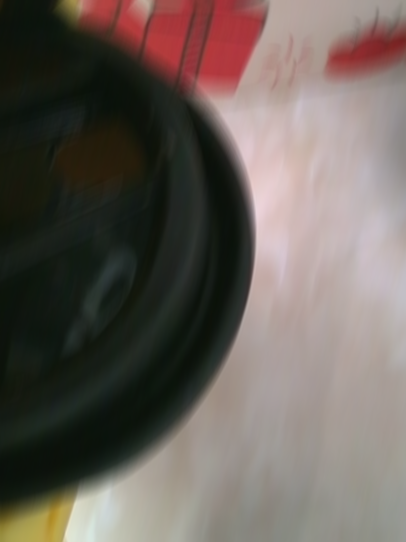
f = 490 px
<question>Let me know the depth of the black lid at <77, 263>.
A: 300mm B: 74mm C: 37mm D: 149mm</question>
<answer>B</answer>
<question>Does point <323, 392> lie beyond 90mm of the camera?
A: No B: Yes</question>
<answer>B</answer>
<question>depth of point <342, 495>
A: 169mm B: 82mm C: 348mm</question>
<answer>A</answer>
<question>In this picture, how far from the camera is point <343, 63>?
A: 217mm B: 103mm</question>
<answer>A</answer>
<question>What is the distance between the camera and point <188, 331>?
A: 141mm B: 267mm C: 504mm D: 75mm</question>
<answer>D</answer>
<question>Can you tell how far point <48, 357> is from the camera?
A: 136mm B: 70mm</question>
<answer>B</answer>
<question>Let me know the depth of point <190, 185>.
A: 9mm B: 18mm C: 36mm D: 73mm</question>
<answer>D</answer>
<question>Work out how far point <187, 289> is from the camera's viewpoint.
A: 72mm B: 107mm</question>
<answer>A</answer>
